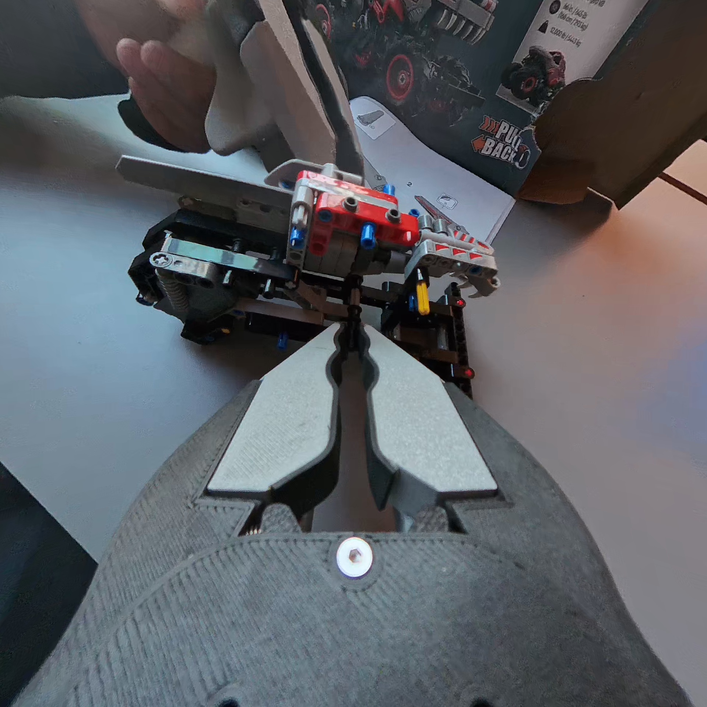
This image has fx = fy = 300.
<question>From the camera, how far is the spot at pixel (x=39, y=542)?
(1) 19.6 centimeters (2) 12.2 centimeters</question>
<answer>2</answer>
<question>Seen from the camera, which is farther off, the spot at pixel (x=356, y=359) or the spot at pixel (x=629, y=262)?
(1) the spot at pixel (x=629, y=262) (2) the spot at pixel (x=356, y=359)</question>
<answer>1</answer>
<question>Checking: how far is the spot at pixel (x=308, y=418) from the spot at pixel (x=482, y=200)?
(1) 9.6 centimeters (2) 27.9 centimeters (3) 16.4 centimeters</question>
<answer>2</answer>
<question>How far away from the viewer does the spot at pixel (x=482, y=200) sit?
(1) 13.7 centimeters (2) 106.9 centimeters (3) 53.9 centimeters (4) 27.1 centimeters</question>
<answer>4</answer>
<question>The spot at pixel (x=629, y=262) from the spot at pixel (x=39, y=542), distance?
(1) 82.7 centimeters (2) 44.2 centimeters</question>
<answer>2</answer>
<question>What's the distance from my viewpoint to the spot at pixel (x=308, y=418)?
(1) 8.2 centimeters (2) 4.1 centimeters</question>
<answer>1</answer>
<question>depth of the spot at pixel (x=524, y=483)
(1) 14.0 centimeters (2) 6.6 centimeters</question>
<answer>2</answer>
<question>Between the spot at pixel (x=476, y=284) and the spot at pixel (x=356, y=359), how far is it?
(1) 4.5 centimeters (2) 1.4 centimeters (3) 8.0 centimeters (4) 2.5 centimeters</question>
<answer>3</answer>
